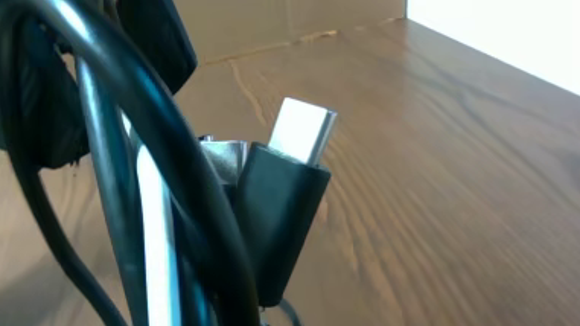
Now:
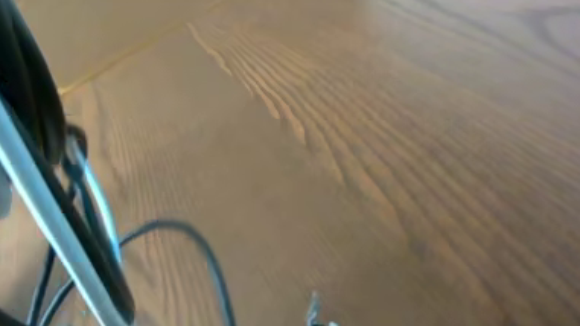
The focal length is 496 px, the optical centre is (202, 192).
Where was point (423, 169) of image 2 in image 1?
[440, 283]
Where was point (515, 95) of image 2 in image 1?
[542, 234]
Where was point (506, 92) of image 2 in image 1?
[534, 229]
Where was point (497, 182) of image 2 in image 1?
[510, 318]
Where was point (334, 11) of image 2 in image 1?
[378, 94]
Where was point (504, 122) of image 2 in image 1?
[528, 259]
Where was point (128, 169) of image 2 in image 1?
hidden
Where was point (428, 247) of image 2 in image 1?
out of view
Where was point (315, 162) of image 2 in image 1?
[333, 242]
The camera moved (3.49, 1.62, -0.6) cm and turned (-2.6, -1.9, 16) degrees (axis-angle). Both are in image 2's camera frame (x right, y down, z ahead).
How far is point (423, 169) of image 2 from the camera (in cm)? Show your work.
Match in image 1: (440, 283)
Lens distortion: small
Corrected for the turn = (440, 283) rotated by (2.6, 1.9, -16) degrees = (472, 189)
Disparity in x = 472 - 423 = 49 px
Pixels from centre = 472 - 202 = 270 px
Depth = (focal length * move right - pixels from centre * move ahead) / disparity = (496 * 3.49 - 270 * (-0.6)) / 49 = (1731.04 - (-162)) / 49 = 1893.04 / 49 = 38.6 cm
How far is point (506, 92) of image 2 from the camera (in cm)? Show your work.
Match in image 1: (534, 229)
Lens distortion: small
Corrected for the turn = (534, 229) rotated by (2.6, 1.9, -16) degrees = (553, 110)
Disparity in x = 553 - 506 = 47 px
Pixels from centre = 553 - 202 = 351 px
Depth = (focal length * move right - pixels from centre * move ahead) / disparity = (496 * 3.49 - 351 * (-0.6)) / 47 = (1731.04 - (-210.6)) / 47 = 1941.64 / 47 = 41.3 cm
